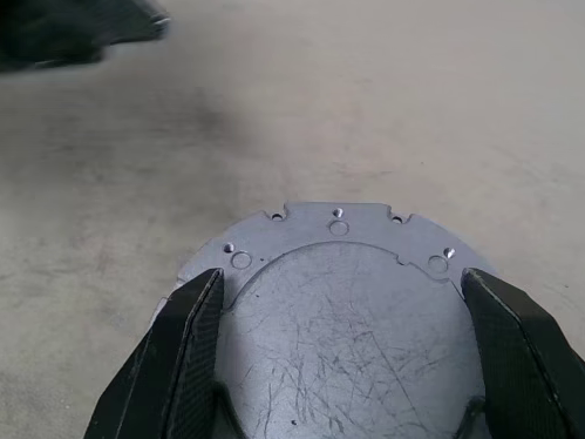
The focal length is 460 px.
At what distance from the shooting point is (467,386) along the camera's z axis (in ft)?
0.286

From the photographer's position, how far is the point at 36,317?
0.394ft

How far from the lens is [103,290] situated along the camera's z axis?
12.6 cm

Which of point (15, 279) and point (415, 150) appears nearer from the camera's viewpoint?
point (15, 279)

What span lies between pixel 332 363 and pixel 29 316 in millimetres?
82

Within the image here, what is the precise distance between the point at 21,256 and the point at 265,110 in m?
0.094

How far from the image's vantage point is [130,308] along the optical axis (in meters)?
0.124

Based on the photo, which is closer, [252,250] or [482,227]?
[252,250]

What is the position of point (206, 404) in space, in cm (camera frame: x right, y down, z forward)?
(-1.6, 3.3, 8.3)

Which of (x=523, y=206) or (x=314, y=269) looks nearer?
(x=314, y=269)

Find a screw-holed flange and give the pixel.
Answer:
(338, 223)

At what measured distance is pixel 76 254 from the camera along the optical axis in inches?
5.19

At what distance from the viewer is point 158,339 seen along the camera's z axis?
0.076 meters

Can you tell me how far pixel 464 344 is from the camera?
9.3 cm

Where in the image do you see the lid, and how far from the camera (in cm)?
(346,370), 8.9 cm

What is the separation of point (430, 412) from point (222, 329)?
4.4cm

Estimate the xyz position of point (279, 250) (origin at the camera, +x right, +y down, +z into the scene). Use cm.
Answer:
(-0.3, 0.7, 11.0)

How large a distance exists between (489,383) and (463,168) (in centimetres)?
9.2

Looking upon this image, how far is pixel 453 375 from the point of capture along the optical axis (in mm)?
88
